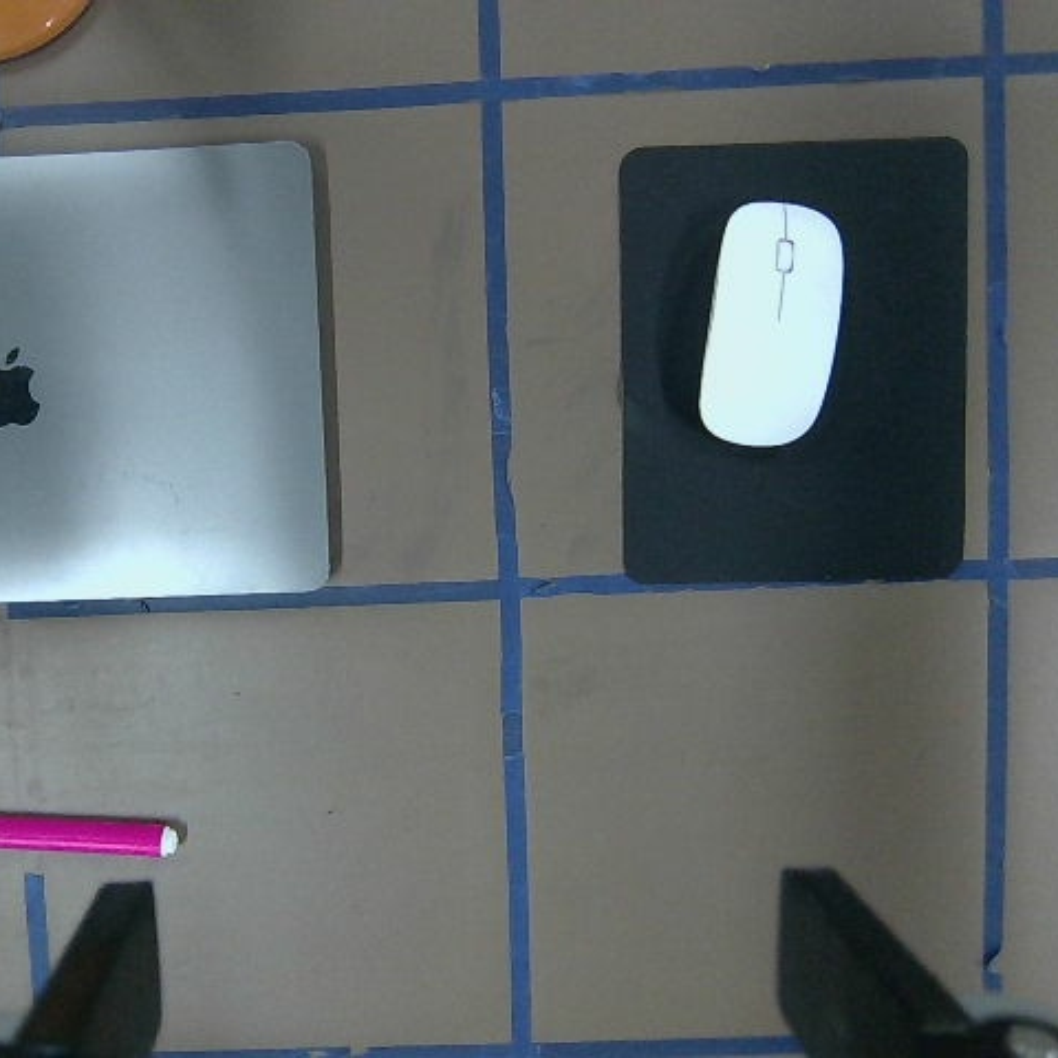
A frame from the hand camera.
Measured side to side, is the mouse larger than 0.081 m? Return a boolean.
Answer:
false
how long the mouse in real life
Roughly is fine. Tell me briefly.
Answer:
Maybe 0.11 m.
